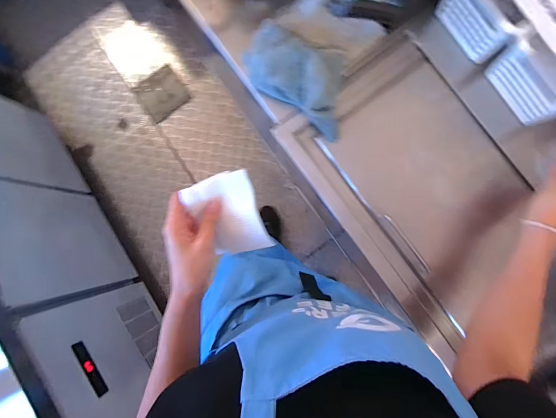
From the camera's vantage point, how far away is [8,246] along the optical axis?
0.865m

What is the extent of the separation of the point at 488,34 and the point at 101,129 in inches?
61.48

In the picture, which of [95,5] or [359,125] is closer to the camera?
[359,125]

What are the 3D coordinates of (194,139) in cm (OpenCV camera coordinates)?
(-37.4, -31.2, 150.3)

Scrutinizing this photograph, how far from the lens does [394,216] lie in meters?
0.655

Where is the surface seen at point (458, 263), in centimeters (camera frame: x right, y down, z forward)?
(33.8, 10.1, 62.5)

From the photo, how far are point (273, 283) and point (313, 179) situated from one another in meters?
0.212

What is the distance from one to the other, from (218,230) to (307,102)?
26.3 cm

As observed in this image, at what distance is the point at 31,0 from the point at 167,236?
1863 millimetres

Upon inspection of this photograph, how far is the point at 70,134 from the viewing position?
1.525 m

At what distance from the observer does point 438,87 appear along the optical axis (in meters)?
0.602

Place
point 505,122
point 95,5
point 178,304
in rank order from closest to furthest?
point 178,304 < point 505,122 < point 95,5

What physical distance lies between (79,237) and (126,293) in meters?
0.271

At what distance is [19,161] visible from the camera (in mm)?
1092

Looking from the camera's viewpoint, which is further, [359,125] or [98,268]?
[98,268]

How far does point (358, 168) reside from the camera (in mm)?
669

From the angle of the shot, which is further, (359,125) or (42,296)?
(42,296)

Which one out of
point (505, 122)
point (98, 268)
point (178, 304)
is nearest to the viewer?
point (178, 304)

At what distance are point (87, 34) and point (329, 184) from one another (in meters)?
1.514

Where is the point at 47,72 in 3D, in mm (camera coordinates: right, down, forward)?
(-1007, -596, 1465)

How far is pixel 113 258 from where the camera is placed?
1267mm

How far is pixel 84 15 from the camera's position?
1755 mm

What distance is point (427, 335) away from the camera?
1.894 feet
